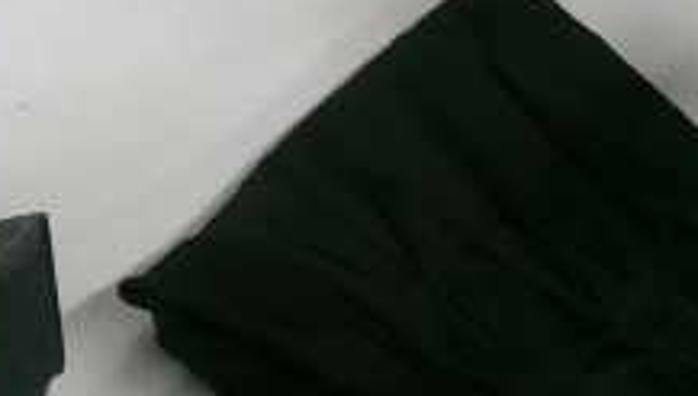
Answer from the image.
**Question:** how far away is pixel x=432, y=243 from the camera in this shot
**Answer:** 7.2 inches

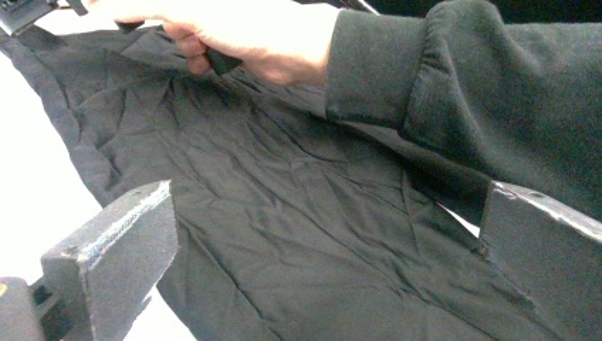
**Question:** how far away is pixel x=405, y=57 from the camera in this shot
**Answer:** 7.1 inches

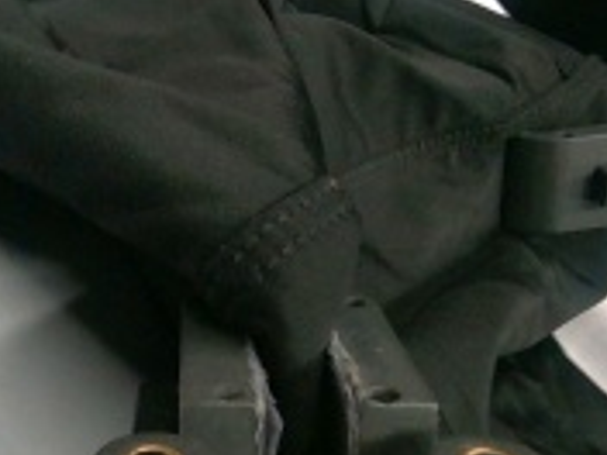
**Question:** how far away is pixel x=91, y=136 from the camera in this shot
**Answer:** 4.2 inches

